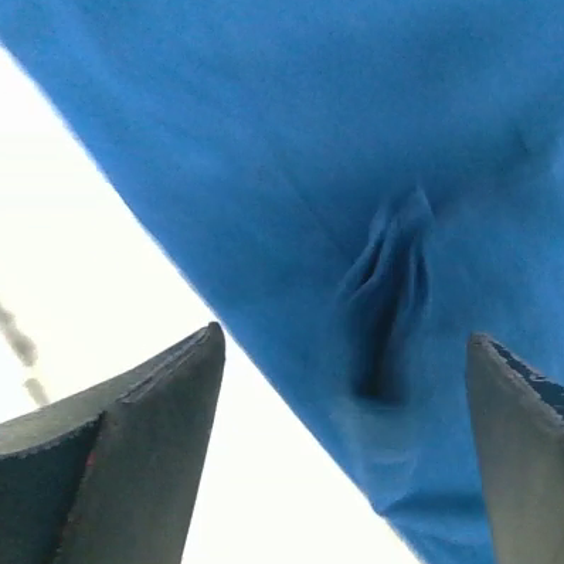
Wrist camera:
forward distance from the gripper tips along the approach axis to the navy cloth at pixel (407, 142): 7.8 centimetres.
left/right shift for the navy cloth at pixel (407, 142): 1.9 centimetres right.
